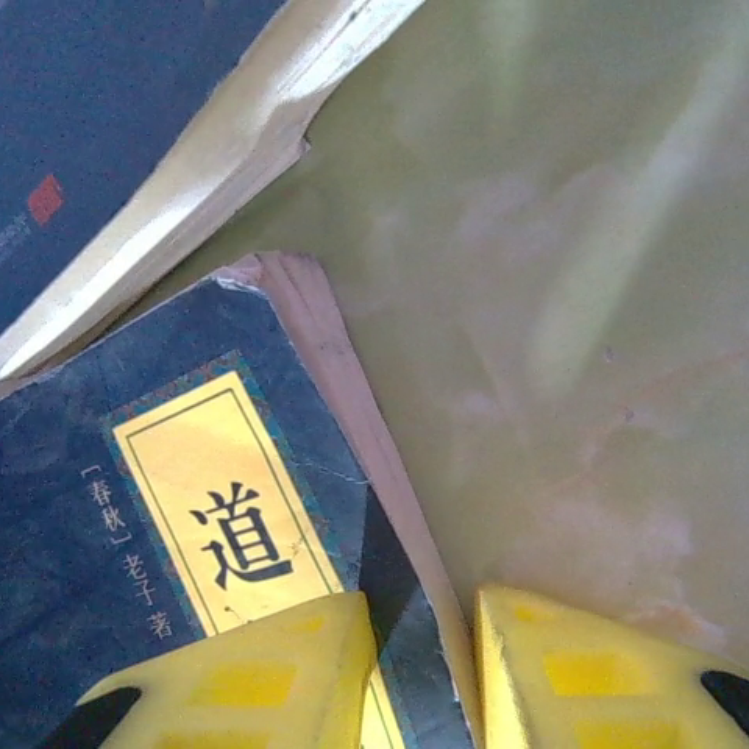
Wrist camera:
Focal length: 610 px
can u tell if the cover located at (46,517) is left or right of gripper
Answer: Left
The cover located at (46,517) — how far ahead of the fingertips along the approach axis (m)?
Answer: 0.018 m
